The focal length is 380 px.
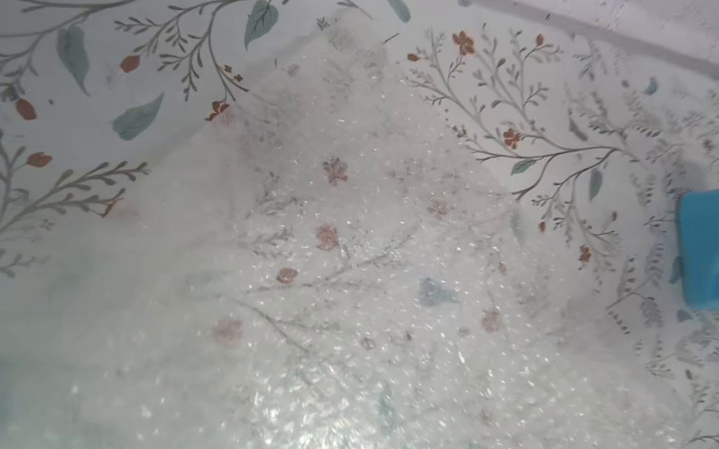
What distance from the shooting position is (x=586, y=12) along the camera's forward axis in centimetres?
35.1

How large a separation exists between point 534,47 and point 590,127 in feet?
0.243

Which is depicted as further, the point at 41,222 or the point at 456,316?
the point at 456,316

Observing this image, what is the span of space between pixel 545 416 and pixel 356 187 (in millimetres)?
191

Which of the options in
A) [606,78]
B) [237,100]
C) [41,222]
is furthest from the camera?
[606,78]

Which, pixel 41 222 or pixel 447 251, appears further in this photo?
pixel 447 251

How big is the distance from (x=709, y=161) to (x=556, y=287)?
0.226m

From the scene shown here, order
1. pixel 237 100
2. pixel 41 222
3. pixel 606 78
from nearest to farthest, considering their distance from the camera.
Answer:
pixel 41 222 < pixel 237 100 < pixel 606 78

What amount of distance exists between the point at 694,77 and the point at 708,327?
0.224m

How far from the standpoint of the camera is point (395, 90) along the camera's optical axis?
0.844ft

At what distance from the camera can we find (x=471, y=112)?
10.66 inches

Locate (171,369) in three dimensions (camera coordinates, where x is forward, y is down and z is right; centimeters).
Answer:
(19.0, 6.7, -9.1)

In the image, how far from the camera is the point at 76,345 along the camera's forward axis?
7.18 inches

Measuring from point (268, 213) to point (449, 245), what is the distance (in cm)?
11.3

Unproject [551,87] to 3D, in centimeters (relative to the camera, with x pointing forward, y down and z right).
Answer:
(29.8, -9.9, 15.1)

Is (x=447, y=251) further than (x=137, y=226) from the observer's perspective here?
Yes

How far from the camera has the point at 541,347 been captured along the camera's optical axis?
0.815 ft

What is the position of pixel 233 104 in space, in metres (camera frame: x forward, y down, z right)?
(0.226, -0.061, -0.069)

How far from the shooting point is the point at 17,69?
0.202 metres

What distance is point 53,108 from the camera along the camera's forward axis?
20.2 cm

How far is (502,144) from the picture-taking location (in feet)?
0.895

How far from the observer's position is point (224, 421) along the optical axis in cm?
19.0

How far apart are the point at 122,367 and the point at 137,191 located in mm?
80
